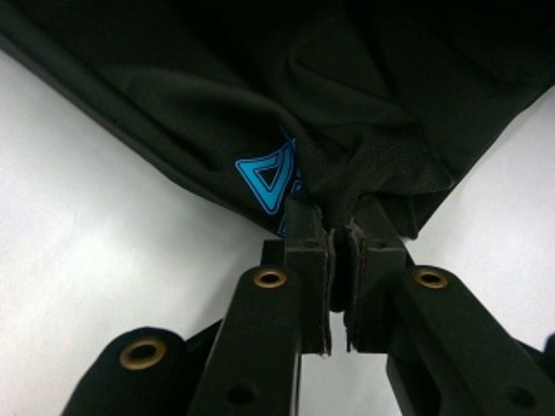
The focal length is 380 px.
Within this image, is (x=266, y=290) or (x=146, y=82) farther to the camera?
(x=146, y=82)

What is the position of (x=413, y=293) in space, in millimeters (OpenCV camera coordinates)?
(25, 16, 68)

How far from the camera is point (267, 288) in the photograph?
7.1 cm

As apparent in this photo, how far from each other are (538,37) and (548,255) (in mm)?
105

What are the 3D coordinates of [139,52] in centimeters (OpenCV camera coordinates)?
(-5.2, -5.9, 14.4)

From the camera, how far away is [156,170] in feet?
0.526

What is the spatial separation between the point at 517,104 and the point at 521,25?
4.6 centimetres

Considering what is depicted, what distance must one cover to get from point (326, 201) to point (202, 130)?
0.179ft

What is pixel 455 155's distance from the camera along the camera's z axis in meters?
0.145

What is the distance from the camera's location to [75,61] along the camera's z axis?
141 mm

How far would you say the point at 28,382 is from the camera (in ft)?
0.425

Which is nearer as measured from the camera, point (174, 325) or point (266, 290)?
point (266, 290)

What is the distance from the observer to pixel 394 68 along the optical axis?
16.5 centimetres

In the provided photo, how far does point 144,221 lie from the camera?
15.1 cm

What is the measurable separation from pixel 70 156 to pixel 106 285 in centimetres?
6.2

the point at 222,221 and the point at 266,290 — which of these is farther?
the point at 222,221

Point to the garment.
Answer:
(273, 89)

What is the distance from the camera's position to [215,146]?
0.126 metres
